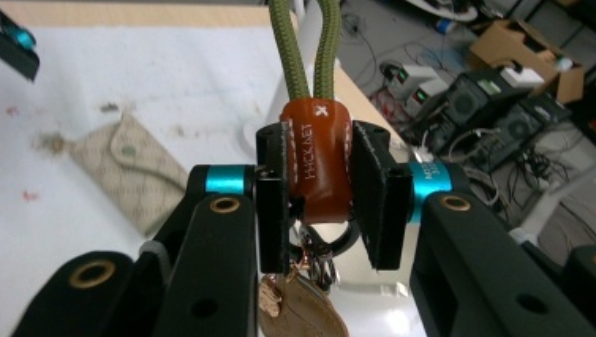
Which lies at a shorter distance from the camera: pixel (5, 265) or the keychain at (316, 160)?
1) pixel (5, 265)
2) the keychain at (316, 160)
2
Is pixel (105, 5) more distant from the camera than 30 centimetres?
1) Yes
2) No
1
